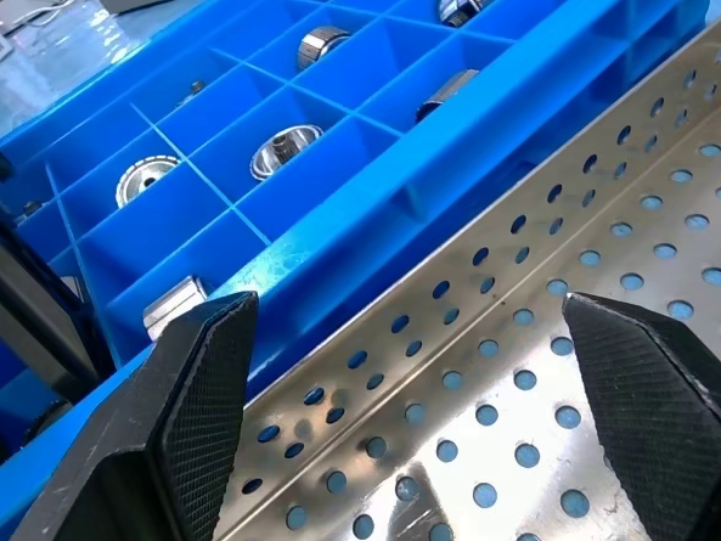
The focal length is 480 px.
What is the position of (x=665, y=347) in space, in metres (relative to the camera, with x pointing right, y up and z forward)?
(0.045, -0.011, 0.071)

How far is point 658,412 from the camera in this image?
7.1 centimetres

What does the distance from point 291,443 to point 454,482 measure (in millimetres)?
45

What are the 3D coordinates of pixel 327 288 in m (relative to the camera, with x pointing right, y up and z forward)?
(-0.009, -0.005, 0.124)

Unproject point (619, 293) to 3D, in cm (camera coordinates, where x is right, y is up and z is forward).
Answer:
(7.8, -0.7, 14.4)

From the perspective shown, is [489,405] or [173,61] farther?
[173,61]

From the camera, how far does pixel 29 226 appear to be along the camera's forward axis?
0.210 m

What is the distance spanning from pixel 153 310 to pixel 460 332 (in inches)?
3.83

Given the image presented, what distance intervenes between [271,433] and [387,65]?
6.54 inches

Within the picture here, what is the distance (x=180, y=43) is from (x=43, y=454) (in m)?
0.237

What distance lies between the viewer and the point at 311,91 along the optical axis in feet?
0.678

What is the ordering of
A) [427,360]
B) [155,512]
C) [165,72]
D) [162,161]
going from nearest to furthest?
[155,512], [427,360], [162,161], [165,72]

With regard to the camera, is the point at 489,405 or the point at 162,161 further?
the point at 162,161

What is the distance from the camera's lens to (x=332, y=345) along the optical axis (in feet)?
0.399

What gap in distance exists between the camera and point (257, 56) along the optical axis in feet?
0.775

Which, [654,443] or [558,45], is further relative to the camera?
[558,45]

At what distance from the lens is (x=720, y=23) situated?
0.472ft

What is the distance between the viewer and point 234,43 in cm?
27.5

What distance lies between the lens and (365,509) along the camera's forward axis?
0.131m

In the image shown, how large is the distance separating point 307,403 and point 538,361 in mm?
68

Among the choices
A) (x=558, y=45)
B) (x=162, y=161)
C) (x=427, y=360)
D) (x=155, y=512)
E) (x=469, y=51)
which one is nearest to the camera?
(x=155, y=512)

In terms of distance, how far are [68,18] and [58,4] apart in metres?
0.131

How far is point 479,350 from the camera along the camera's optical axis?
0.148 meters
